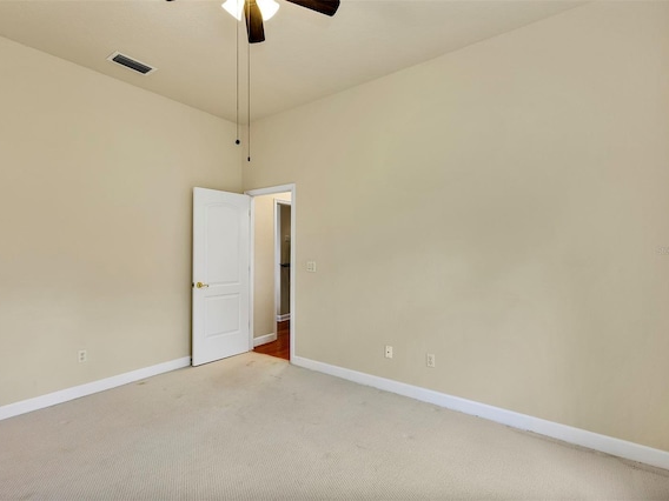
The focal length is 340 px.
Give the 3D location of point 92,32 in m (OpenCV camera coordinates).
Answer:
(-1.90, -1.71, 2.61)

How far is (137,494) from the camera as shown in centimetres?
186

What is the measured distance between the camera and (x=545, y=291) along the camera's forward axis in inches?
102

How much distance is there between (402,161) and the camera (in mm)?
3276

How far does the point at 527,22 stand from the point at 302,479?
3.52 metres

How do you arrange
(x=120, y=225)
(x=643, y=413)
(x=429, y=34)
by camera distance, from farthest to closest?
(x=120, y=225) → (x=429, y=34) → (x=643, y=413)

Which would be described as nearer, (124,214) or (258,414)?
(258,414)

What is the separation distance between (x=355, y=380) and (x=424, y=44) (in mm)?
3182

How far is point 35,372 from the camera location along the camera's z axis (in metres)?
2.82

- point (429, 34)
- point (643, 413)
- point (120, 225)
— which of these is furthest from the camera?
point (120, 225)

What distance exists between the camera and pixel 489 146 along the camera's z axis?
2829 mm

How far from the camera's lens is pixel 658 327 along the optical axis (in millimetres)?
2245

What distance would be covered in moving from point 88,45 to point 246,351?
3618mm

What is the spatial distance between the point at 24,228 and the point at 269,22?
2.60 meters

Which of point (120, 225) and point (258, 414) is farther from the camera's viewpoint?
point (120, 225)

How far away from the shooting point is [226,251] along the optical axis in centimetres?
425

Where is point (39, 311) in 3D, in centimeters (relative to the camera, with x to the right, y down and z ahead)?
(-254, 52, 285)

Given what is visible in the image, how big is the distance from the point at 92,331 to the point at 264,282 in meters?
2.25

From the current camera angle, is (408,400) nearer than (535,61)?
No

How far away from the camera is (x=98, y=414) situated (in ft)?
9.05

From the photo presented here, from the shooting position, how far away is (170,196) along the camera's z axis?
3.83m

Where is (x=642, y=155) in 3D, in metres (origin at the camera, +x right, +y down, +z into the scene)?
(1.98, -0.61, 2.29)

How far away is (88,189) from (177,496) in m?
2.75
